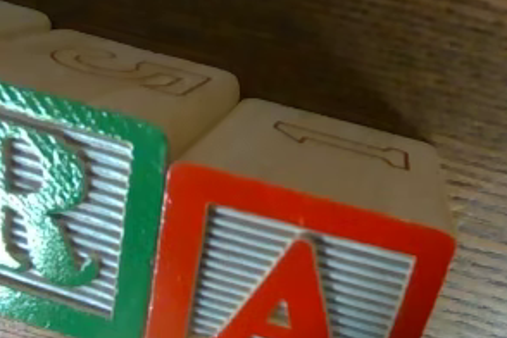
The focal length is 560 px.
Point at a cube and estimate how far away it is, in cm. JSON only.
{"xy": [294, 290], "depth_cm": 5.9}
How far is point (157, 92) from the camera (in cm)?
6.4
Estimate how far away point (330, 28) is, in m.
0.078
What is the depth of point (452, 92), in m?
0.078
